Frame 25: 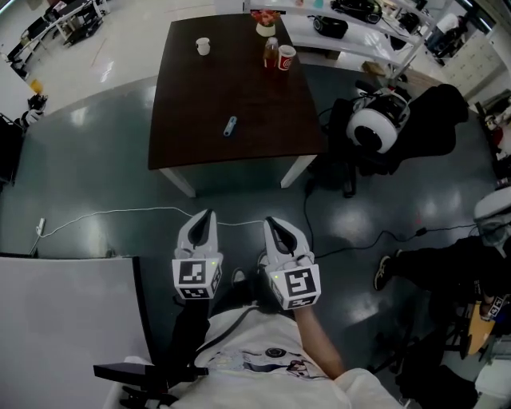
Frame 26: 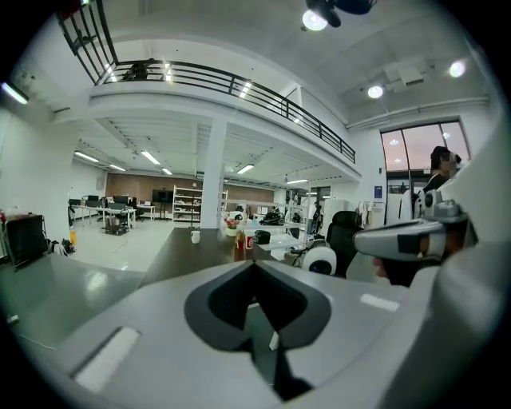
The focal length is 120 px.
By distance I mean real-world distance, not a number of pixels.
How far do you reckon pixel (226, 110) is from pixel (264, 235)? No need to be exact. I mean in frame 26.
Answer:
2.2 m
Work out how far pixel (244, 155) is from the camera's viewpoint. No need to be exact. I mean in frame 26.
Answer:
3.4 m
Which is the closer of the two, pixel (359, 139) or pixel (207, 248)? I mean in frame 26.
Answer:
pixel (207, 248)
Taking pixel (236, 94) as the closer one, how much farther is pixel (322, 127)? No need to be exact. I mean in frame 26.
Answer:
1.2 m
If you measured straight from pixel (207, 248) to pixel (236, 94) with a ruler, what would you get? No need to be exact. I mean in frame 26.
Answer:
2.6 m
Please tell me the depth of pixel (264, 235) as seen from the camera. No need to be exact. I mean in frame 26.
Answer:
2.2 m
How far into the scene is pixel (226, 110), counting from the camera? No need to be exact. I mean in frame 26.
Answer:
1.5 m
